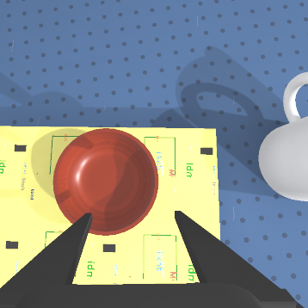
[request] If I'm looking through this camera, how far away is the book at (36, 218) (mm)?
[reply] 218
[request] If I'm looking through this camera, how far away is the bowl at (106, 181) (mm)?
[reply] 223
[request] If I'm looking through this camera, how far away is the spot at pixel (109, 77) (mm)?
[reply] 274
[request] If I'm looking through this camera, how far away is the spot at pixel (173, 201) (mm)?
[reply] 230
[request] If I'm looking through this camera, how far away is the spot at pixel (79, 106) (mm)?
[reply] 268
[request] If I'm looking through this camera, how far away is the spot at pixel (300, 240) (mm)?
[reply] 272
